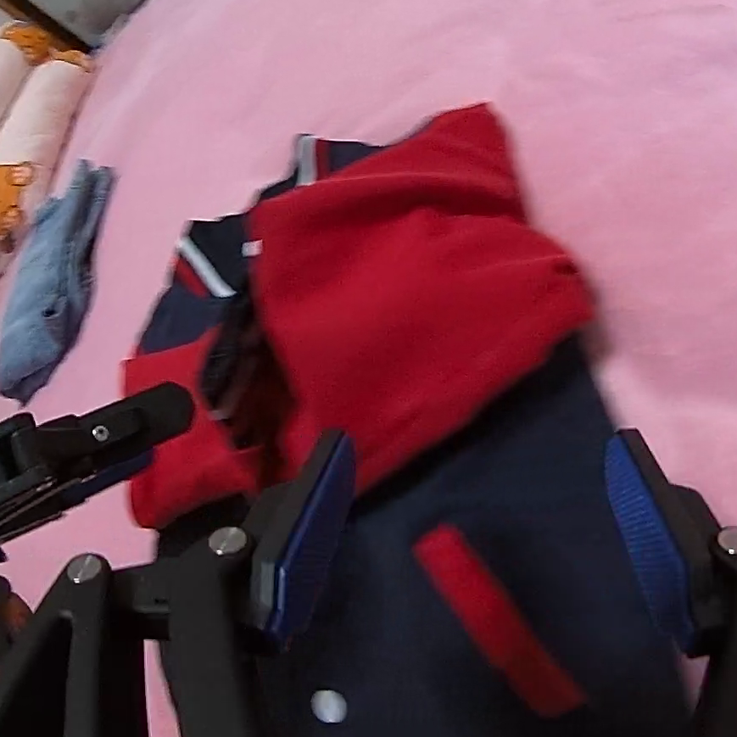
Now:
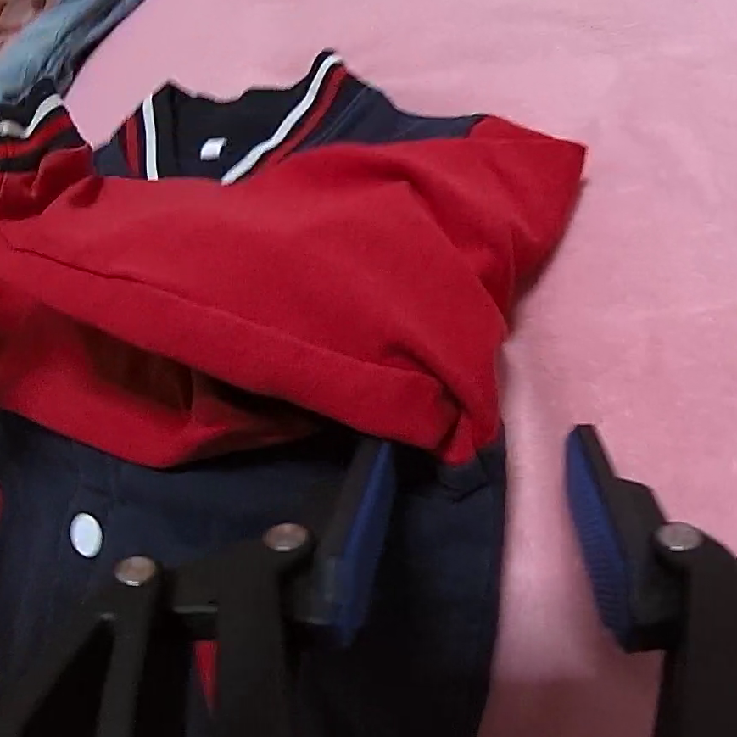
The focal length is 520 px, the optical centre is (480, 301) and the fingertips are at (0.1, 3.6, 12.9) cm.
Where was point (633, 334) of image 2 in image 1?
[601, 191]
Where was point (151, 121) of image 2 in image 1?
[199, 255]
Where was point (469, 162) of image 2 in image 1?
[427, 155]
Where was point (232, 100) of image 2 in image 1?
[252, 207]
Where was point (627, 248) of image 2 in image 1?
[568, 144]
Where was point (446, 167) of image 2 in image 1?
[418, 167]
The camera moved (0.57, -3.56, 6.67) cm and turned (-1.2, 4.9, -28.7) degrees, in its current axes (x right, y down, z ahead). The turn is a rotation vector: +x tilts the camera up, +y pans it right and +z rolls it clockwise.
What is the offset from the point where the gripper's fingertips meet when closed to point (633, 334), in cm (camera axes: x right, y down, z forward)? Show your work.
Same point in image 1: (601, 191)
Lens distortion: small
Corrected for the turn = (601, 191) rotated by (1.2, -4.9, 28.7) degrees = (597, 242)
Shift in y = 242 - 334 = -92 px
Pixels from centre = 242 - 301 = -59 px
Depth = (focal length * move down - pixels from centre * move ahead) / shift = (520 * (-3.56) - (-59) * 6.67) / (-92) = (-1851.2 - (-393.53)) / (-92) = -1457.67 / (-92) = 15.8 cm
Right of the camera = (x - centre x) * depth / focal length = (633 - 480) * 15.8 / 520 = 4.6 cm
Down from the camera = (y - centre y) * depth / focal length = (334 - 301) * 15.8 / 520 = 1.0 cm
From the fingertips = (right, down, depth) - fingertips = (4.6, 1.0, 15.8) - (0.1, 3.6, 12.9) = (4.5, -2.6, 2.9) cm
Would closing now pinch that exact spot? no
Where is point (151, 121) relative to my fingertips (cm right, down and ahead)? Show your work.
Same point in image 1: (199, 255)
Lens distortion: too large to triangulate
Depth by eye: about 22.9 cm
Right of the camera: about -17.9 cm
Down from the camera: about -9.8 cm
From the fingertips = (right, down, depth) - fingertips = (-17.9, -9.8, 22.9) - (0.1, 3.6, 12.9) = (-18.0, -13.4, 10.0) cm
Would closing now pinch that exact spot? no
